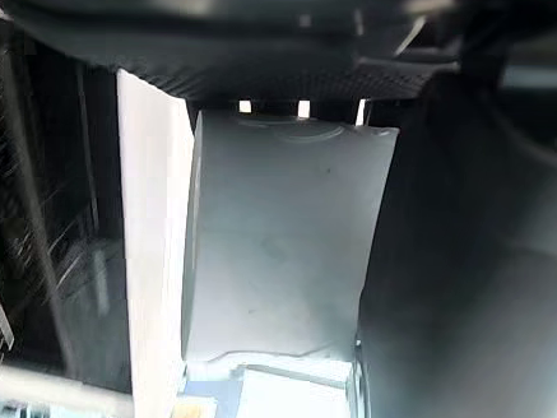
Q: Roughly how far is the cup at (282, 230) from the spot at (309, 303) in the actual scene?
A: 0.017 m
Q: What is the depth value of the cup at (282, 230)?
A: 0.083 m
Q: Which is nearer to us in this shot, the spot at (297, 91) or the spot at (426, 72)?
A: the spot at (426, 72)
